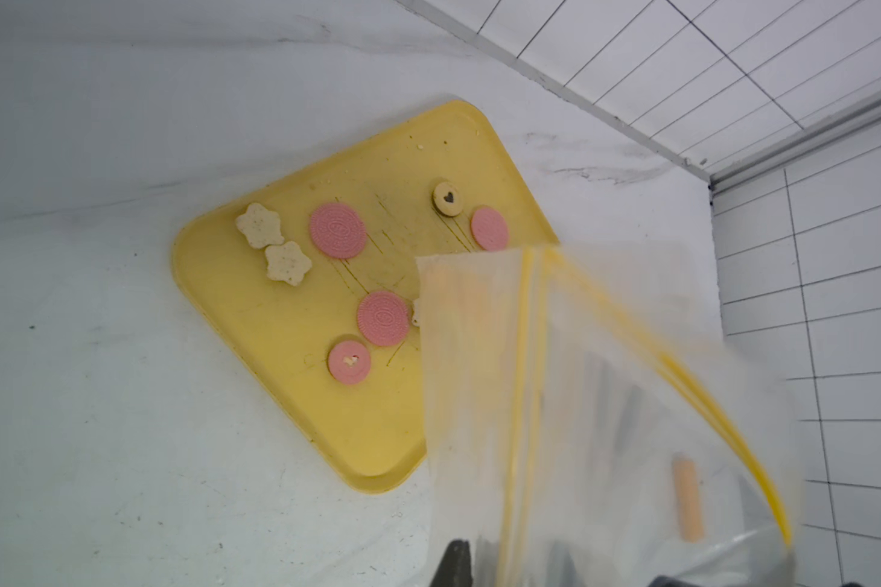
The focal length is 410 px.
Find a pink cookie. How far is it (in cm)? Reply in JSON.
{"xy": [338, 232], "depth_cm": 32.1}
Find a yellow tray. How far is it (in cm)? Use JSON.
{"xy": [278, 323], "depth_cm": 28.8}
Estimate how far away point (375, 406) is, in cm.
31.9
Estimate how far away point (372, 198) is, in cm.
34.4
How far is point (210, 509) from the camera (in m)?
0.252
